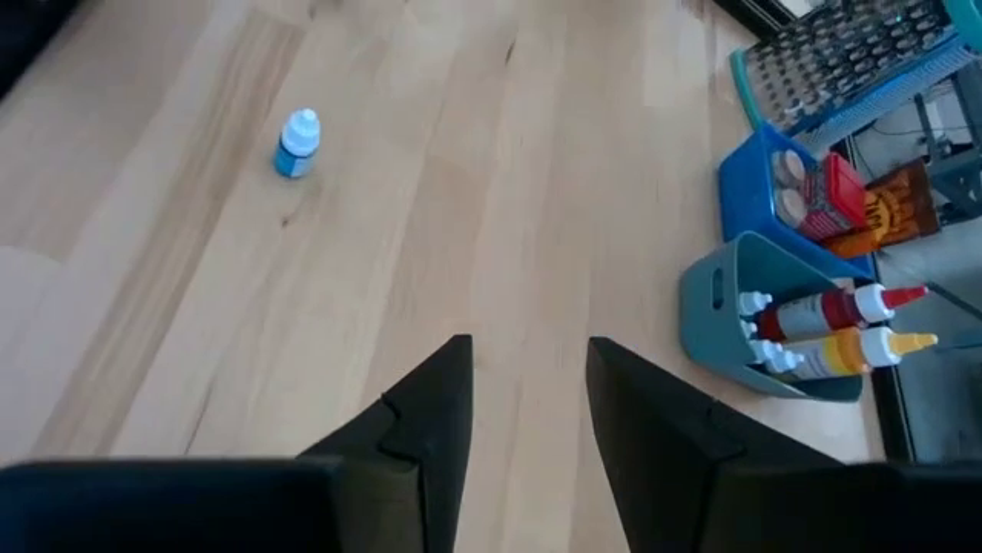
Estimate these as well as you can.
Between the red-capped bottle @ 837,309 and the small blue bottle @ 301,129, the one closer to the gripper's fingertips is the small blue bottle.
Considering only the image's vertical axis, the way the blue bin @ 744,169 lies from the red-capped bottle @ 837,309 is up.
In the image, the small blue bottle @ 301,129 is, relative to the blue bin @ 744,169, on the left.
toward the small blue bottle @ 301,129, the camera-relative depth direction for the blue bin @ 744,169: closer
